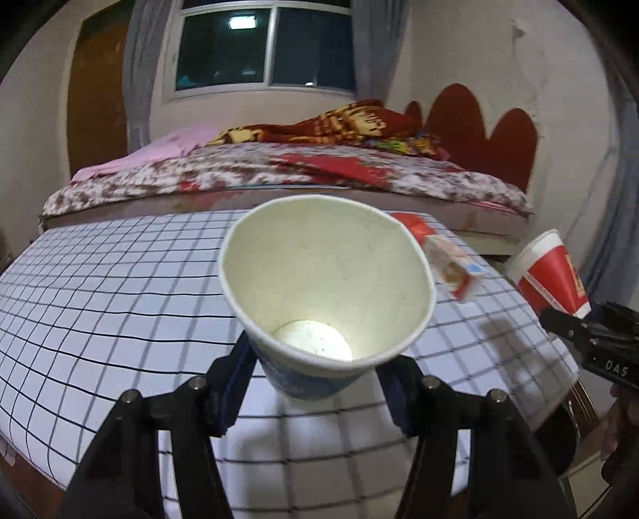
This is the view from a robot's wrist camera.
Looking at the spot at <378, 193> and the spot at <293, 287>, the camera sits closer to the spot at <293, 287>.
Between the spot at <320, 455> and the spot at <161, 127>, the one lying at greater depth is the spot at <161, 127>.
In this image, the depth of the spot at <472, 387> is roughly 180 millimeters.
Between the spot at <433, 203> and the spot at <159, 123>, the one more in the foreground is the spot at <433, 203>.
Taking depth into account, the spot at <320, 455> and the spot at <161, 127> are 2175 millimeters apart.
